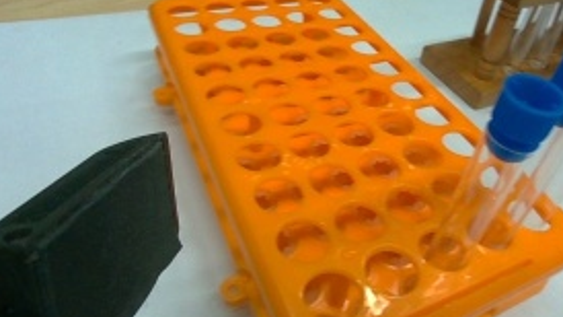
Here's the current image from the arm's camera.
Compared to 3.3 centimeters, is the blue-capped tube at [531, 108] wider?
Nope
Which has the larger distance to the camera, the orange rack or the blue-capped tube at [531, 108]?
The orange rack
